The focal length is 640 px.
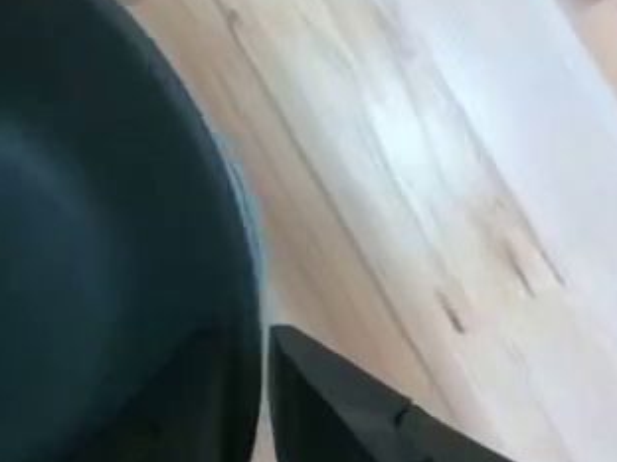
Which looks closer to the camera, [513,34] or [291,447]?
[291,447]

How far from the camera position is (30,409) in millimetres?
136

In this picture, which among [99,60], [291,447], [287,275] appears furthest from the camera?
[287,275]

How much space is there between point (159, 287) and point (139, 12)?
143 mm

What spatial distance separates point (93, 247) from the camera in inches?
5.41

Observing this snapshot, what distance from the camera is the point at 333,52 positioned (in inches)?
9.33

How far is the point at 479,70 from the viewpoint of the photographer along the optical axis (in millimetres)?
238

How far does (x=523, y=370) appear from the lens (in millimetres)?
238

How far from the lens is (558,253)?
238 millimetres

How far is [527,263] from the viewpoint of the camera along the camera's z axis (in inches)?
9.38

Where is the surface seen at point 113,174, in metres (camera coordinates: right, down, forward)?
(-0.042, -0.012, 0.132)

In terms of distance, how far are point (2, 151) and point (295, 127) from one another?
121 millimetres

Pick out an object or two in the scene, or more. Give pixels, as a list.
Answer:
- bowl wall (230, 334)

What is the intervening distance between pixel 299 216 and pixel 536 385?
0.100 meters

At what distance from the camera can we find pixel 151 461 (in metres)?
0.059

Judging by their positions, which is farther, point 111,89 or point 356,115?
point 356,115

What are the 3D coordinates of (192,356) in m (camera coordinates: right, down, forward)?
(-0.016, 0.018, 0.088)

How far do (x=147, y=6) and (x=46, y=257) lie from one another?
13.4cm
